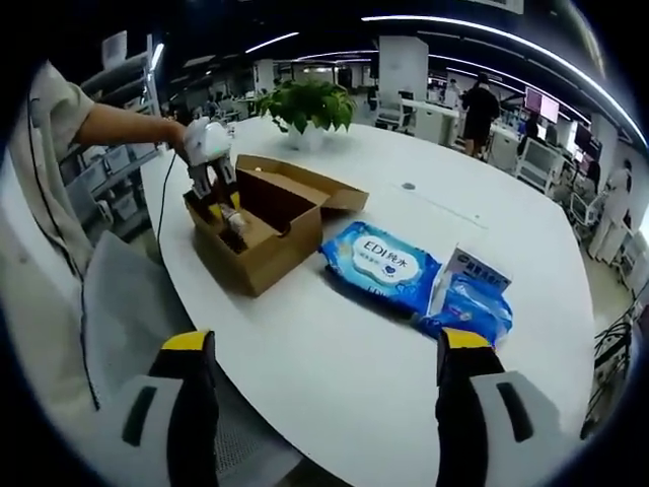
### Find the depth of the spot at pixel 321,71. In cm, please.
478.6 cm, roughly.

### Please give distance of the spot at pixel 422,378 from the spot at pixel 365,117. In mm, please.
Best guess: 5068 mm.

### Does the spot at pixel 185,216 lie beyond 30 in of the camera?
no

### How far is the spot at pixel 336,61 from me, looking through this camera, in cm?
Close to 446.2 cm.

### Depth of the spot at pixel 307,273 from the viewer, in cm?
About 35.1 cm from the camera.

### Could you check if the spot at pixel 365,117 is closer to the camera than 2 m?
no

